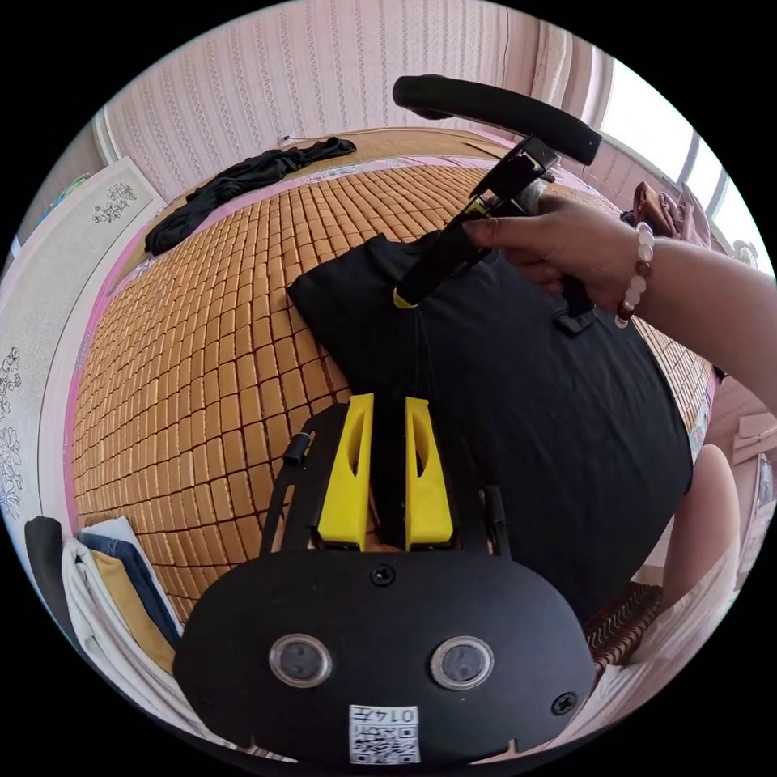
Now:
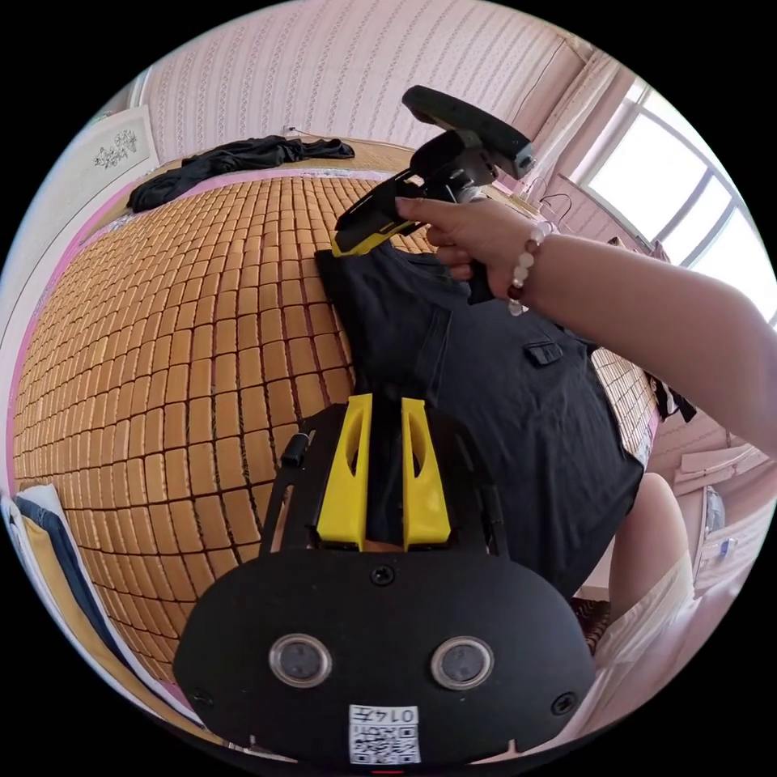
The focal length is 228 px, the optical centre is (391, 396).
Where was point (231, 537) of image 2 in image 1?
hidden
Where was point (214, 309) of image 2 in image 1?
[251, 338]
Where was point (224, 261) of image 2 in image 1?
[251, 289]
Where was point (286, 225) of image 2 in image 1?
[303, 239]
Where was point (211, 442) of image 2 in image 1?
[268, 462]
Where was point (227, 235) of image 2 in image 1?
[248, 261]
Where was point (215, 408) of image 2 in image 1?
[267, 431]
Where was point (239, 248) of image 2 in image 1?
[263, 273]
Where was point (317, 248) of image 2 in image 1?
[337, 255]
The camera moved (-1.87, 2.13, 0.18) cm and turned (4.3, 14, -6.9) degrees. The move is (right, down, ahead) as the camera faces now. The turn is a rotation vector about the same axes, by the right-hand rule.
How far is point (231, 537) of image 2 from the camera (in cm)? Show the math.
In image 1: hidden, so can't triangulate
Depth ≈ 14.1 cm
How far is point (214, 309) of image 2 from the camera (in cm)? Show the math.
In image 1: (251, 338)
Lens distortion: too large to triangulate
Depth ≈ 21.6 cm
